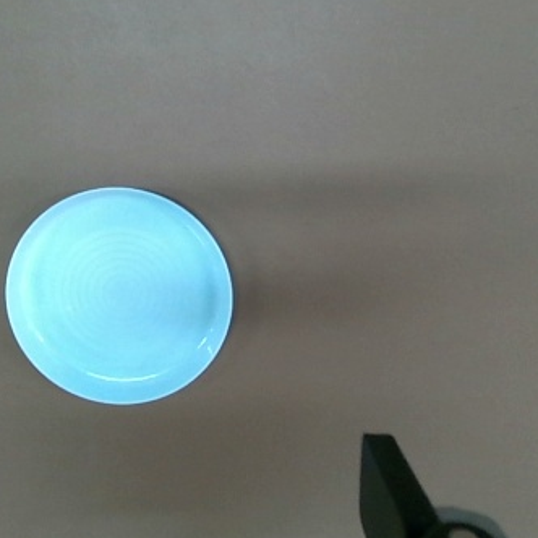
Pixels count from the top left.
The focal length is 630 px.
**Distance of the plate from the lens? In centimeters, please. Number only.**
52.5

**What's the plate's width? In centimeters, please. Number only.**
18.8

